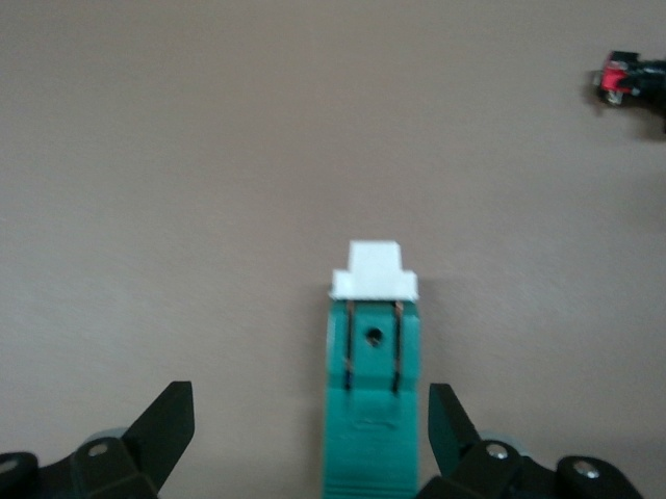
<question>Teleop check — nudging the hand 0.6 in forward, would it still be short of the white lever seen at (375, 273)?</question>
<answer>Yes.</answer>
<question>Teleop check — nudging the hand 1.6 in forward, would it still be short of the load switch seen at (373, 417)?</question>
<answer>No.</answer>
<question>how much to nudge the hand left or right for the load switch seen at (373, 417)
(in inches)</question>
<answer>1.1 right</answer>
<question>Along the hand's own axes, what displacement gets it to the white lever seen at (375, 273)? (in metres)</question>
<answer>0.028 right; 0.051 up; 0.027 forward</answer>
